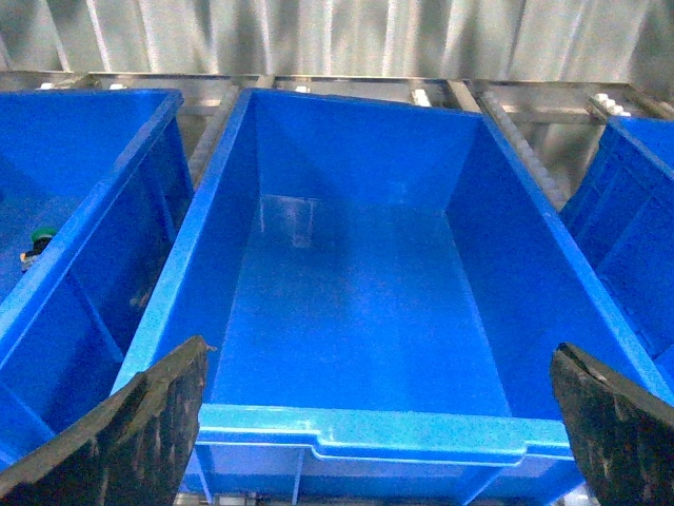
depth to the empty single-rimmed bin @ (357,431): 21.7 cm
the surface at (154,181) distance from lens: 48.3 cm
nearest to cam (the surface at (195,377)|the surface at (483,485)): the surface at (195,377)
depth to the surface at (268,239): 60.6 cm
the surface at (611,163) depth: 54.5 cm
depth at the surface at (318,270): 56.5 cm
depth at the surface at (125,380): 22.8 cm
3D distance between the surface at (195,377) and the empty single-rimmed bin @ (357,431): 14.6 cm
